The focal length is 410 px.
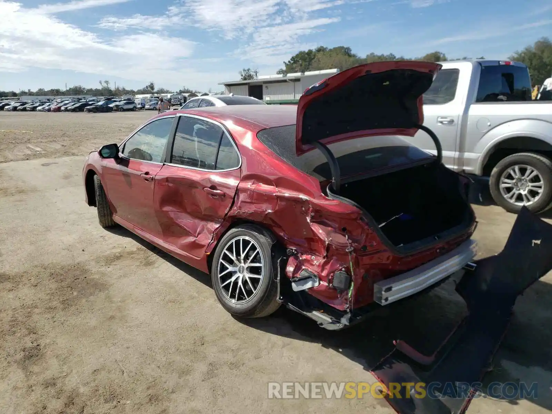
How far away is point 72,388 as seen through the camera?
2.72 metres

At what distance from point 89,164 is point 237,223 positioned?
3192 millimetres

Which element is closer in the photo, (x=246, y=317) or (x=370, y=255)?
(x=370, y=255)

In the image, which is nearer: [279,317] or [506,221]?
[279,317]

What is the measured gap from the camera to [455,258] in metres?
3.18

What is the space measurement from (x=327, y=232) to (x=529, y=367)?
1.73 meters

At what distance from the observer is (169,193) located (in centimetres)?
402

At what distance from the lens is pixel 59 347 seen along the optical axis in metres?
3.14

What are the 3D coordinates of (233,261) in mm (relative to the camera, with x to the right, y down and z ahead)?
(-350, 453, 3395)

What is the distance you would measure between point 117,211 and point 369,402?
3856mm

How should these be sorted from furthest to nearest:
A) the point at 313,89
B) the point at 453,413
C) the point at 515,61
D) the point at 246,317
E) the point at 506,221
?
the point at 515,61
the point at 506,221
the point at 246,317
the point at 313,89
the point at 453,413

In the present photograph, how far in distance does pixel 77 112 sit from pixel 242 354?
183 feet

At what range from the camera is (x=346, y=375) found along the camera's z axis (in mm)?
2830

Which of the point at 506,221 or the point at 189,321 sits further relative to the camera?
the point at 506,221

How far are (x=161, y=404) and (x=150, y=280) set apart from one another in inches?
71.0

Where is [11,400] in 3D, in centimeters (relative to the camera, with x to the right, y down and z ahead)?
(-169, 123, 262)

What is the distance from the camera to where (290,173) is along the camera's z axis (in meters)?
3.00

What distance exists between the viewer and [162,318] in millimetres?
3545

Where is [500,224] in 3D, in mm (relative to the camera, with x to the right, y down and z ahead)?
(3140, 244, 5746)

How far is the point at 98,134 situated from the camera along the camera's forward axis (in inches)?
783

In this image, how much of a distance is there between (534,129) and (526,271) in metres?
3.15

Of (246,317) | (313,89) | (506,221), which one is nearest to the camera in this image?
(313,89)

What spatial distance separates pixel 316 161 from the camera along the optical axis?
310 centimetres
